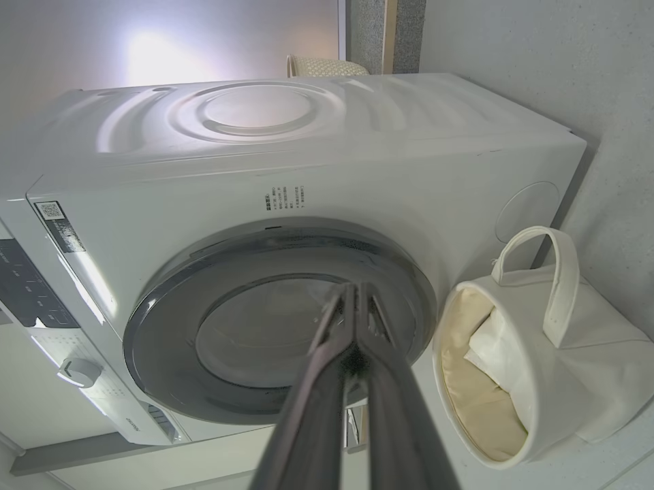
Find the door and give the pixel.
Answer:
[182,380]

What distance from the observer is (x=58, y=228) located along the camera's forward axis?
338mm

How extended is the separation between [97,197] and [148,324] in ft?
0.491

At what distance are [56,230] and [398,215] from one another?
34.6cm

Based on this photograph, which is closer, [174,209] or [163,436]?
[174,209]

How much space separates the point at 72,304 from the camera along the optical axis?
0.403 meters

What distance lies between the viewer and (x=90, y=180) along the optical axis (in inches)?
13.15

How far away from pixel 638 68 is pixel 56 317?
0.708 metres

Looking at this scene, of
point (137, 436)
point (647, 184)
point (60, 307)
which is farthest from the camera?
point (137, 436)

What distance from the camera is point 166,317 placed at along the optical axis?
1.298 feet

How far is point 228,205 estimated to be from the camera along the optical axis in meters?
0.346

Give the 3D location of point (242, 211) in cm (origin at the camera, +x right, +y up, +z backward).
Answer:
(-8.6, 3.5, -35.3)

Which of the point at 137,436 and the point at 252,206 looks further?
the point at 137,436

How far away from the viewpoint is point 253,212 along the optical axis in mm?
356

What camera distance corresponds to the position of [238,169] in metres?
0.336

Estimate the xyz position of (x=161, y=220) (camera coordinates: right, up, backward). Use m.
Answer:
(-0.164, 0.025, -0.346)

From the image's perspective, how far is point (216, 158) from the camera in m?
0.358

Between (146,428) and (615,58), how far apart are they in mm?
864
